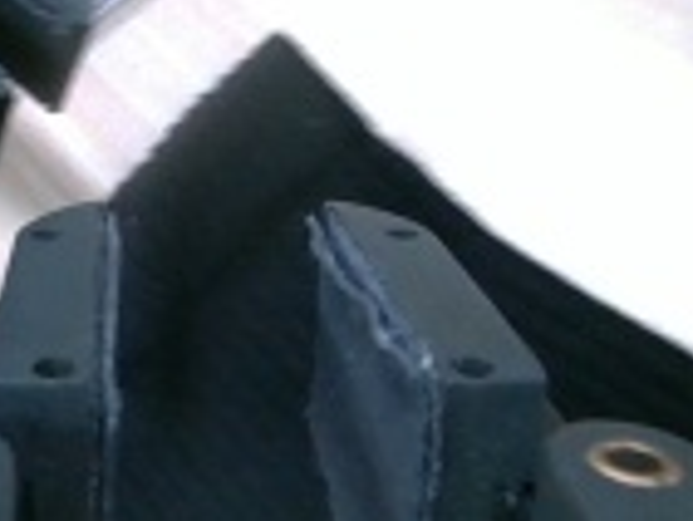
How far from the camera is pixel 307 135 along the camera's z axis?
18.4 cm

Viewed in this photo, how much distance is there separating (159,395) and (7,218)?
0.061 metres

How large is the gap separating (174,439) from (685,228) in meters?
0.077

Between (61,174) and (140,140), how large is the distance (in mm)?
17

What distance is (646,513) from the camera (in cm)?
6.6

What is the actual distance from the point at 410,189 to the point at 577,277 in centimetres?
3.0

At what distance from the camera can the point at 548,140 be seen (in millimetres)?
176

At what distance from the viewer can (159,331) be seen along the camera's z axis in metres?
0.164

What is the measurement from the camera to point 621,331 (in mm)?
155

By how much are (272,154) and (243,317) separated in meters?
0.032

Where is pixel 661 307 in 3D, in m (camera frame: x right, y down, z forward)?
(0.041, 0.006, 0.156)

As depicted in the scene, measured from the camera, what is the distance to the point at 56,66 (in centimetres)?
15.2

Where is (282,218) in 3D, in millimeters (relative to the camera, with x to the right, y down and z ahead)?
(-11, -7, 175)

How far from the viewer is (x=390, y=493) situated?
3.12 inches

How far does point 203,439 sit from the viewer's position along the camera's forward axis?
0.143 metres

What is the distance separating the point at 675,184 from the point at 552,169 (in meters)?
0.017

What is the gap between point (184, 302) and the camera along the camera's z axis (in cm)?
16.8

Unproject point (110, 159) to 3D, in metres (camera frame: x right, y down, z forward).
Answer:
(-0.045, -0.019, 0.198)
